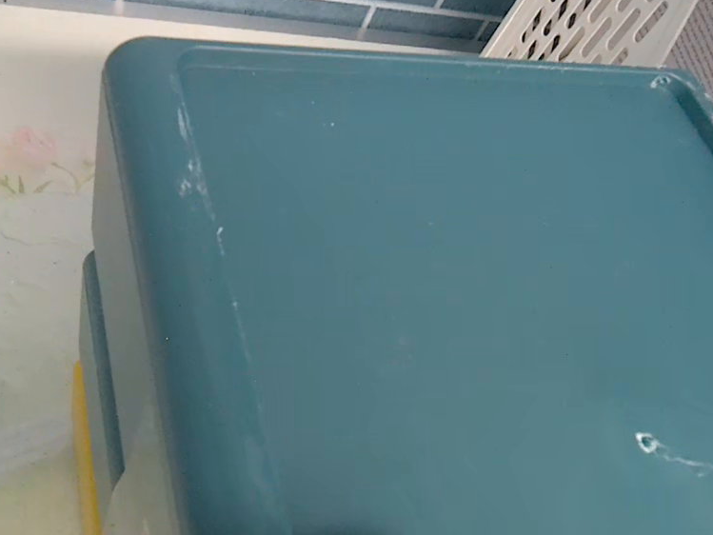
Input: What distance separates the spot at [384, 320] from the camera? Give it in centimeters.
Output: 12.3 centimeters
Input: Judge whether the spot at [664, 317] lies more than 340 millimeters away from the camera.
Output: no
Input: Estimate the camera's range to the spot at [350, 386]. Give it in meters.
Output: 0.114 meters
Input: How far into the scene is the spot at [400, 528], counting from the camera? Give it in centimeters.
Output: 10.4 centimeters
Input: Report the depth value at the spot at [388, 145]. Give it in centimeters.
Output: 14.7 centimeters
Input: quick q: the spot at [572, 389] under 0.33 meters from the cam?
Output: yes
